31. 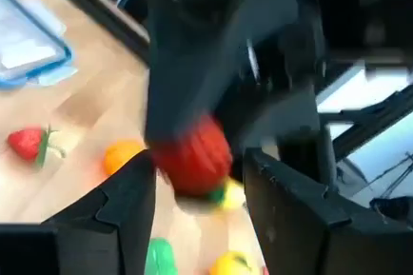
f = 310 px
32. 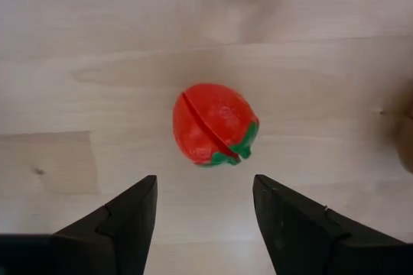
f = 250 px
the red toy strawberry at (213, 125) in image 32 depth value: 0.11 meters
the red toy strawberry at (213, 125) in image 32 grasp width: 0.04 meters
